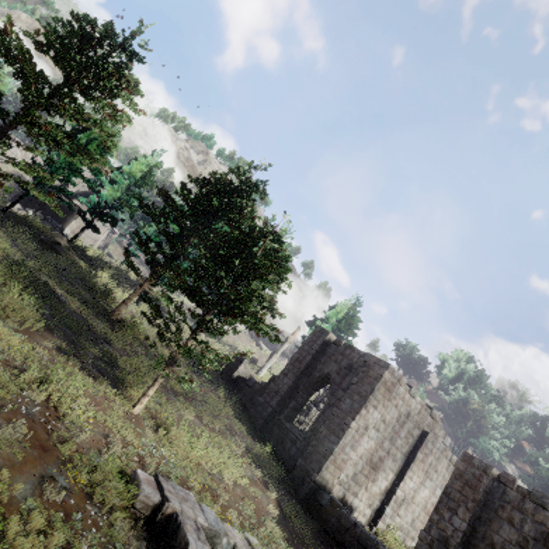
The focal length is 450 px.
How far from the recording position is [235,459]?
1742 cm

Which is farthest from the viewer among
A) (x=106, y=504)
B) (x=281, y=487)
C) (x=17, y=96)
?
(x=17, y=96)

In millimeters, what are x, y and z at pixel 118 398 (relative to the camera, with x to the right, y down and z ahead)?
(-4876, 3761, 15336)

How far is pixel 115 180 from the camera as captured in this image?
38.6 m

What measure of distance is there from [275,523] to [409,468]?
9.84 meters

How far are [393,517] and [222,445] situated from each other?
35.5 ft

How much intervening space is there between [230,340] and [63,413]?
129 feet

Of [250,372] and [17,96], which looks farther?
[17,96]

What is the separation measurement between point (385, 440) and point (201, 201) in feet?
49.1

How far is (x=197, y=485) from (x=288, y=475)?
8.75 m

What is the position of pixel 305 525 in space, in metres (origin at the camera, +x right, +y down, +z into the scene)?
(1.24, 9.07, 18.16)

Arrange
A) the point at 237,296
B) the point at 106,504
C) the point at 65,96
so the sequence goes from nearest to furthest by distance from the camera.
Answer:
1. the point at 106,504
2. the point at 237,296
3. the point at 65,96

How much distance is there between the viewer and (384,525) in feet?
76.1

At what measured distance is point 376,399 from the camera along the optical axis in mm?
21457

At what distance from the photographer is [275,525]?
16.2m

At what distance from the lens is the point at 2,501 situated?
27.1 ft

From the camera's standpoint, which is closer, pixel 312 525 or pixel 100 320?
pixel 312 525

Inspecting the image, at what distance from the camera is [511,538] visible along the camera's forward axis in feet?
49.6

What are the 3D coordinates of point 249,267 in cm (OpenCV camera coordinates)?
(-81, -35, 1559)

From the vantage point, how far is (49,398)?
12102mm

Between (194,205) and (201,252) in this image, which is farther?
(194,205)

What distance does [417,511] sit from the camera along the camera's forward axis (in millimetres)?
25162

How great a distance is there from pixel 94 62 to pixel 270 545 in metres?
17.9
